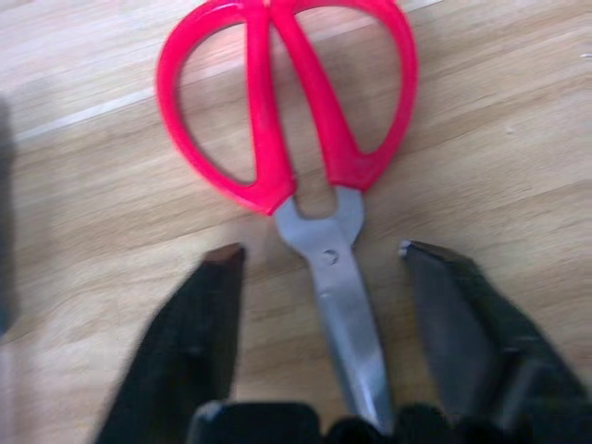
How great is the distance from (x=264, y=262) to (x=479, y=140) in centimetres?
7.6

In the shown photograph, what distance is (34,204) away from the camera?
5.05 inches

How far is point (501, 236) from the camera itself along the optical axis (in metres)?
0.104

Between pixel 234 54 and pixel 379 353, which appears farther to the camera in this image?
pixel 234 54

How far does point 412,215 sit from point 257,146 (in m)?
0.052

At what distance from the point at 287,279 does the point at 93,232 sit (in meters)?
0.068

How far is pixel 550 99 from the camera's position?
113 millimetres

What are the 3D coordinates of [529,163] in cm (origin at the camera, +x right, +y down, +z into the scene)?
(7.0, -1.8, 10.8)

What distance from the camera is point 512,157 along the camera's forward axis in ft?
0.359

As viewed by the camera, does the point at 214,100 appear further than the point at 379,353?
Yes

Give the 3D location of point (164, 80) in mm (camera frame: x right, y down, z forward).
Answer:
(-46, -51, 128)

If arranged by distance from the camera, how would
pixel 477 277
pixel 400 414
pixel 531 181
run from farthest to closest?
pixel 531 181 > pixel 477 277 > pixel 400 414

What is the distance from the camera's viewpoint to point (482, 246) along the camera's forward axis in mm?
104

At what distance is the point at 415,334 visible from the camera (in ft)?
0.326

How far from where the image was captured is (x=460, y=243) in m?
0.105

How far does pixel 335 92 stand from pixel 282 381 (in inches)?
3.64

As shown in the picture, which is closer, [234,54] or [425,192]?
[425,192]

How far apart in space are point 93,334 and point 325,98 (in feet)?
0.343

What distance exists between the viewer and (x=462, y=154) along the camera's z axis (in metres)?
0.112

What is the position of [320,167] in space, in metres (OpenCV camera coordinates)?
(0.008, -0.018, 0.116)

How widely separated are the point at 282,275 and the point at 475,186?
0.064m

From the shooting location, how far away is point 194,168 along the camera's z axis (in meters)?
0.120

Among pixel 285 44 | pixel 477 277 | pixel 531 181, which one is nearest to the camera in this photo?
pixel 477 277
